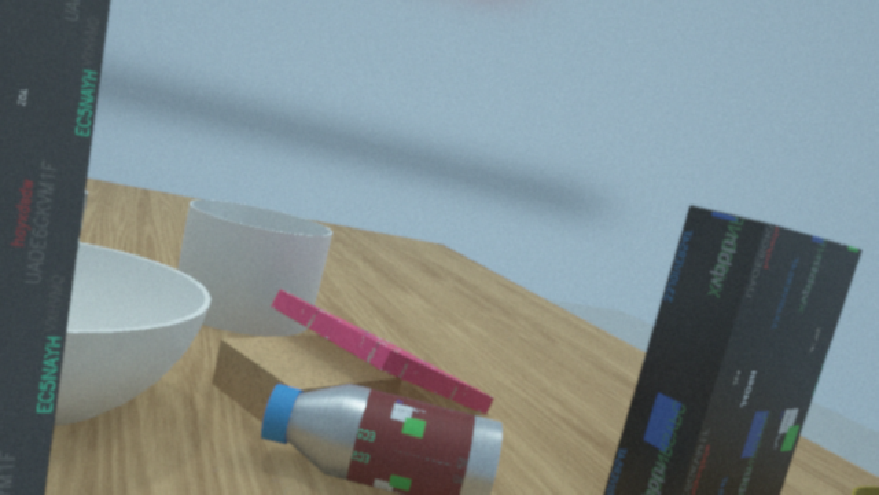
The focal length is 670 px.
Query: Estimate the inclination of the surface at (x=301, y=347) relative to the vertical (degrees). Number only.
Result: 90
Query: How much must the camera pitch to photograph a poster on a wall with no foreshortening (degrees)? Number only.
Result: 7
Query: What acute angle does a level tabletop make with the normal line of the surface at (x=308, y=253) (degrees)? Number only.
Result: 1
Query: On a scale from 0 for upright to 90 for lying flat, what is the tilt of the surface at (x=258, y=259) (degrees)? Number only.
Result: 1
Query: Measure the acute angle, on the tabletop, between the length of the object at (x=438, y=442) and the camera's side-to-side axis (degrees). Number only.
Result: 3
